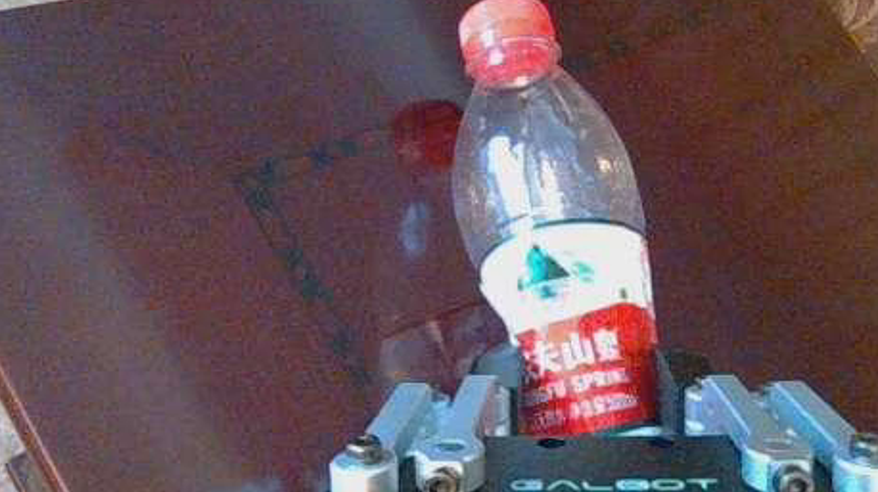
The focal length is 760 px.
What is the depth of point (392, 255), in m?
0.245
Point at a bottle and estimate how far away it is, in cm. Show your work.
Location: (551, 217)
Edge pixels: (463, 236), (636, 193)
Span in pixels = sqrt((636 - 463)^2 + (236 - 193)^2) = 178 px
Physical span ≈ 5.2 cm
Depth = focal length * physical span / span in pixels = 760 * 5.2 / 178 = 22.2 cm
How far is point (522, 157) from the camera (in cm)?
21.7
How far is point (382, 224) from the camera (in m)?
0.248
